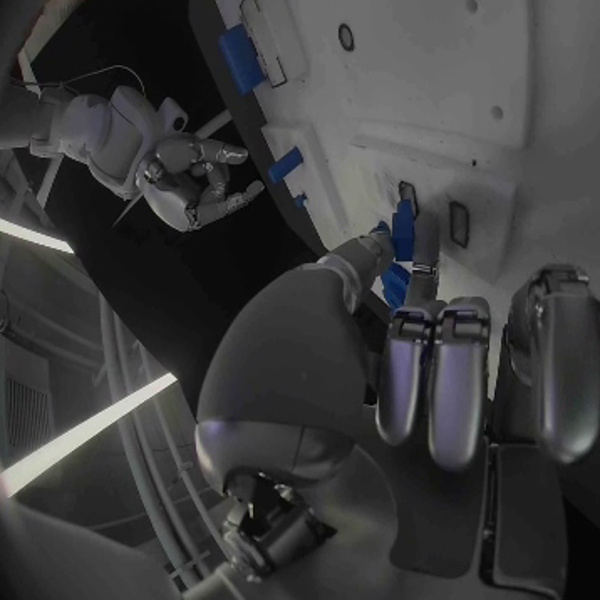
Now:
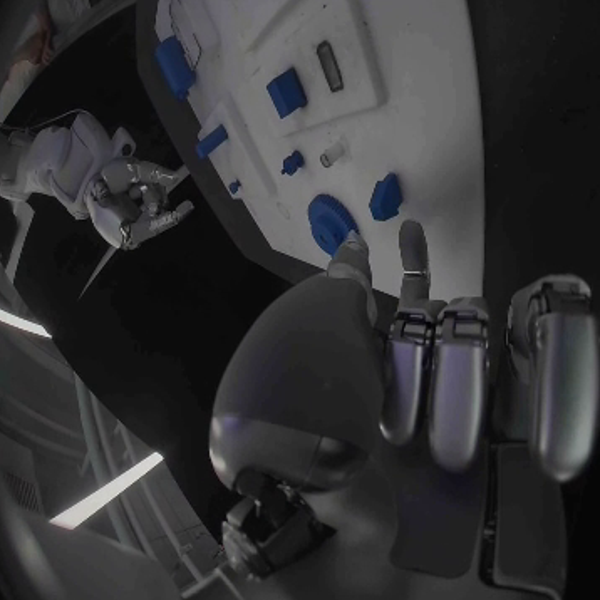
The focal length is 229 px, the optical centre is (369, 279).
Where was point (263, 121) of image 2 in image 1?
[351, 175]
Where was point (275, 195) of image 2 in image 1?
[345, 226]
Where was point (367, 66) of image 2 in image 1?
[498, 258]
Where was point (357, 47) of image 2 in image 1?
[496, 241]
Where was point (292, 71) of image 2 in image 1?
[411, 190]
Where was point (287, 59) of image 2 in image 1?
[407, 173]
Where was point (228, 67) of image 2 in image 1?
[316, 101]
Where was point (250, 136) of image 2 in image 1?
[330, 172]
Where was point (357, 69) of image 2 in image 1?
[487, 252]
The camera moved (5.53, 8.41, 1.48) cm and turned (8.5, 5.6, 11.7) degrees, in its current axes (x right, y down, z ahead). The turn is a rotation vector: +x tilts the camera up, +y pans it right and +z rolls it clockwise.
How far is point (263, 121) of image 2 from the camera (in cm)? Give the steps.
Match in image 1: (351, 175)
Lens distortion: too large to triangulate
Depth by eye ≈ 18.7 cm
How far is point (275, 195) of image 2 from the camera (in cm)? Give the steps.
Match in image 1: (345, 226)
Lens distortion: too large to triangulate
Depth by eye ≈ 26.8 cm
